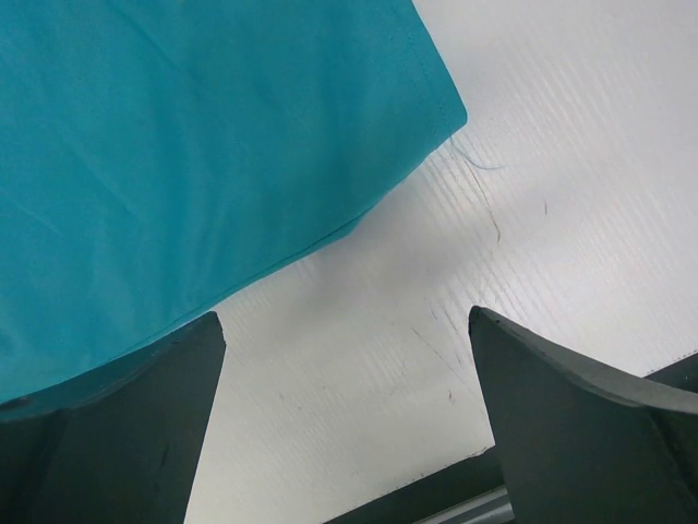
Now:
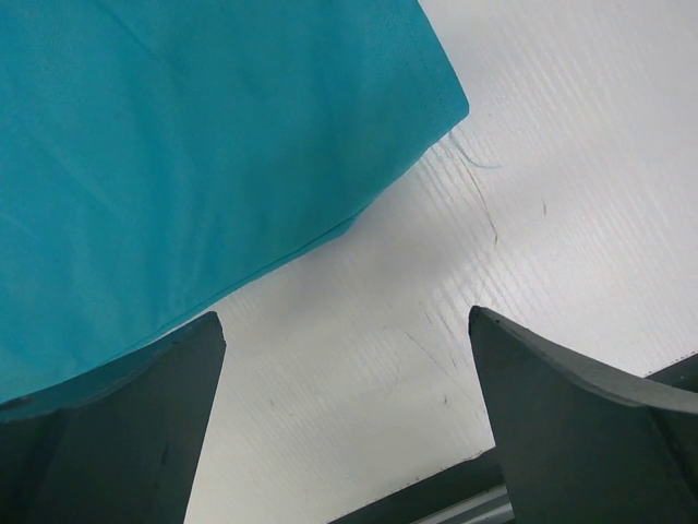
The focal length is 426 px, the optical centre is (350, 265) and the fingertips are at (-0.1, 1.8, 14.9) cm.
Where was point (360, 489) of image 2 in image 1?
[366, 484]
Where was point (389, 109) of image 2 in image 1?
[393, 116]
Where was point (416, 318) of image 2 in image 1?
[421, 314]
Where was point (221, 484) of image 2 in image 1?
[232, 477]
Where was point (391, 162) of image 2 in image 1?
[394, 167]
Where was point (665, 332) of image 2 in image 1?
[667, 330]
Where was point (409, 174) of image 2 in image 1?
[413, 175]
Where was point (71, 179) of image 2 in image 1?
[95, 180]
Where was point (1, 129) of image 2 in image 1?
[35, 133]
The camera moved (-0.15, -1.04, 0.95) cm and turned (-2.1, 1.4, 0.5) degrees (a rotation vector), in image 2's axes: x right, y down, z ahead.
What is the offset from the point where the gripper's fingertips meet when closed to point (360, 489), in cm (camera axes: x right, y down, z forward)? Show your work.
Match in image 1: (366, 484)
Lens distortion: small
Without the rotation = (366, 484) rotated by (2.1, -1.4, -0.5) degrees = (357, 464)
Disparity in y = 464 - 489 = -25 px
Pixels from centre = 464 - 265 = 199 px
Depth = (focal length * move down - pixels from centre * move ahead) / disparity = (426 * (-1.04) - 199 * 0.95) / (-25) = (-443.04 - 189.05) / (-25) = -632.09 / (-25) = 25.3 cm
Right of the camera = (x - centre x) * depth / focal length = (360 - 350) * 25.3 / 426 = 0.6 cm
Down from the camera = (y - centre y) * depth / focal length = (489 - 265) * 25.3 / 426 = 13.3 cm
Offset = (right, down, depth) - fingertips = (0.6, 13.3, 25.3) - (-0.1, 1.8, 14.9) = (0.7, 11.5, 10.4) cm
Would the fingertips close on that exact spot? no
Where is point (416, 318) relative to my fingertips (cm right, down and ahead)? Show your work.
Match in image 1: (421, 314)
Lens distortion: small
Without the rotation = (421, 314) rotated by (2.1, -1.4, -0.5) degrees = (410, 298)
Disparity in y = 298 - 318 = -20 px
Pixels from centre = 298 - 265 = 33 px
Depth = (focal length * move down - pixels from centre * move ahead) / disparity = (426 * (-1.04) - 33 * 0.95) / (-20) = (-443.04 - 31.35) / (-20) = -474.39 / (-20) = 23.7 cm
Right of the camera = (x - centre x) * depth / focal length = (416 - 350) * 23.7 / 426 = 3.7 cm
Down from the camera = (y - centre y) * depth / focal length = (318 - 265) * 23.7 / 426 = 2.9 cm
Offset = (right, down, depth) - fingertips = (3.7, 2.9, 23.7) - (-0.1, 1.8, 14.9) = (3.8, 1.1, 8.8) cm
Would the fingertips close on that exact spot? no
